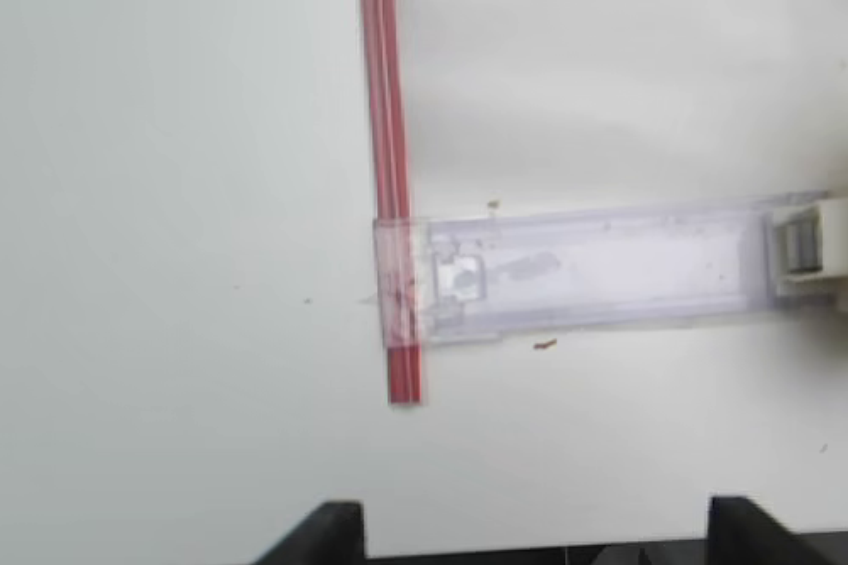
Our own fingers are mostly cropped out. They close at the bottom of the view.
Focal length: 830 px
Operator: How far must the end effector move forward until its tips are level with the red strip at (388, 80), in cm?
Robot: Approximately 16.8cm.
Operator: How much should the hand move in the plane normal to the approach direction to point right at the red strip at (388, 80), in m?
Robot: It's 0.043m to the left and 0.059m up in the gripper's frame.
